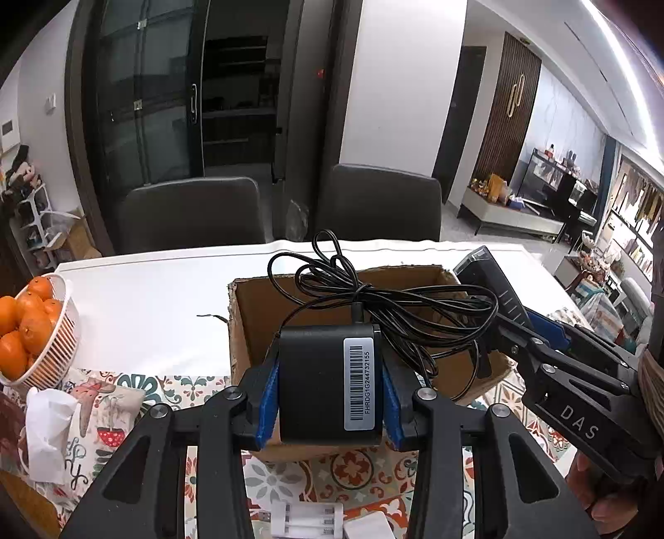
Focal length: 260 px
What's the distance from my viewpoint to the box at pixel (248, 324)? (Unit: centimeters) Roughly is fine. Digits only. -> 26
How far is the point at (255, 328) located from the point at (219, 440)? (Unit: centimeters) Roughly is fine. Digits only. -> 22
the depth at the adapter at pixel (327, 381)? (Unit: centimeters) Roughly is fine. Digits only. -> 9
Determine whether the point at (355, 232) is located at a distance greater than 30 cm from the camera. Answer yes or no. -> Yes
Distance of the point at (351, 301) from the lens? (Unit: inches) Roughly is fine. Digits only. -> 5
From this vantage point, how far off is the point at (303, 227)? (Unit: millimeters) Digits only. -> 1701
